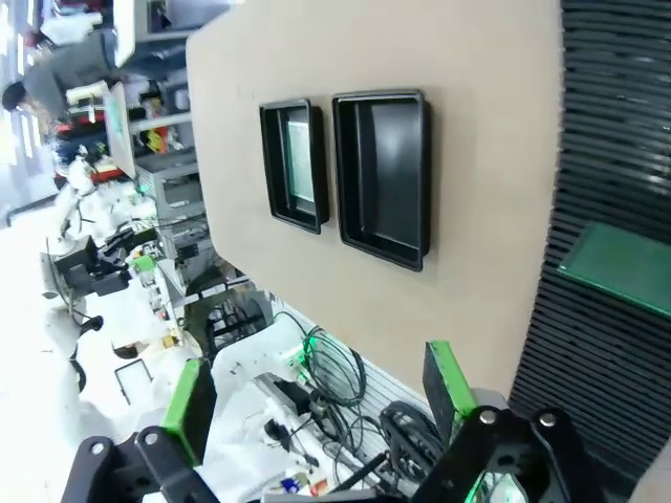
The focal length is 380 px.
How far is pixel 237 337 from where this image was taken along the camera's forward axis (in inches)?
145.75

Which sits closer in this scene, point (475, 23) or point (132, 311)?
point (475, 23)

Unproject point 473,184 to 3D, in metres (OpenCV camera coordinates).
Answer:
(0.131, -0.072, 0.347)

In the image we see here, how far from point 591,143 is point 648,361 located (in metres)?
0.182

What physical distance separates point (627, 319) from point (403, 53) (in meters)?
0.331

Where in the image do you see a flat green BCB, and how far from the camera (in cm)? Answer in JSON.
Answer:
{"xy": [299, 159], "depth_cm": 56.7}

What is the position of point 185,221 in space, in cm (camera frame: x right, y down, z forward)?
(-111.9, -28.0, 262.2)

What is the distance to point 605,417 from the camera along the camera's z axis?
0.879ft

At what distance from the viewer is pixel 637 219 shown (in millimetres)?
214

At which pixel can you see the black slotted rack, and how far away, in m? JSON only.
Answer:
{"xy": [613, 126], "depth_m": 0.207}

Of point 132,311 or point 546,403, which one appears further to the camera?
point 132,311

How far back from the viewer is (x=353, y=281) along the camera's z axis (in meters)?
0.555

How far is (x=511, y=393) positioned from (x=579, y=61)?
1.046 feet

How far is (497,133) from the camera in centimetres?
30.8

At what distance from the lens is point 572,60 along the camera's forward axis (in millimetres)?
213

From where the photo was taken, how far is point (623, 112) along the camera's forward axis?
0.647 ft

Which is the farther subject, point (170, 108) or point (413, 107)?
point (170, 108)

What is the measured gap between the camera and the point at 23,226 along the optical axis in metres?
2.858

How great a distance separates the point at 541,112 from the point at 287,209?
0.437 metres
